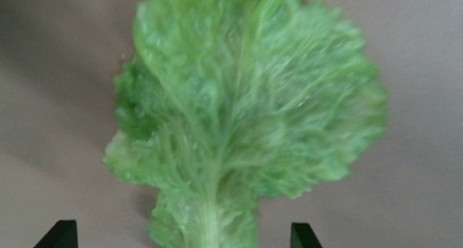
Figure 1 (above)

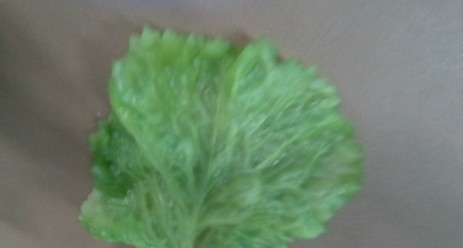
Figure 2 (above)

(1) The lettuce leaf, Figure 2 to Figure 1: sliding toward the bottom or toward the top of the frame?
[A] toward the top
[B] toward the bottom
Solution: A
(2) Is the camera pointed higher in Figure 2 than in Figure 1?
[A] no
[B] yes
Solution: B
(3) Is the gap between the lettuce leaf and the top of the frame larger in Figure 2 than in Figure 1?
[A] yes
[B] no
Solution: A
